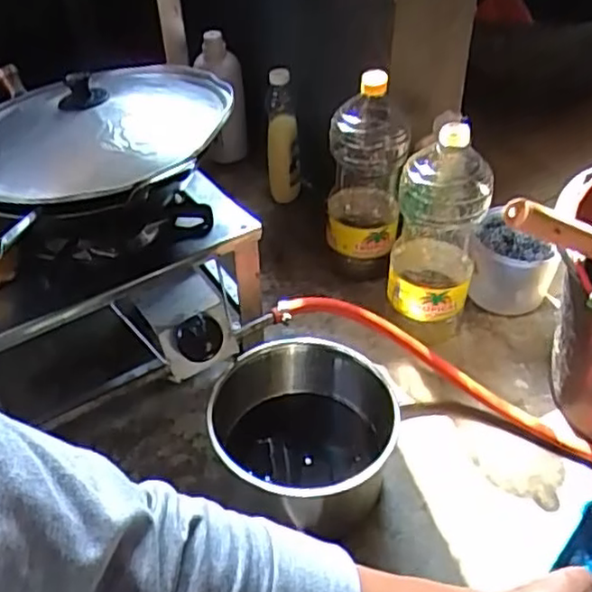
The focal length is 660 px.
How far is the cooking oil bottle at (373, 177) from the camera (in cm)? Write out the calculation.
Edge pixels: (377, 68), (357, 261)
Actual span ≈ 26.6 cm
Apparent span = √((377 − 357)² + (261 − 68)²) = 194 px
Depth = focal length × actual span / apparent span = 660 × 26.6 / 194 = 90.5 cm
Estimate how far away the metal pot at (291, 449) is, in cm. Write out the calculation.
Edge pixels: (310, 336), (311, 535)
Actual span ≈ 21.8 cm
Apparent span = √((311 − 310)² + (535 − 336)²) = 199 px
Depth = focal length × actual span / apparent span = 660 × 21.8 / 199 = 72.3 cm
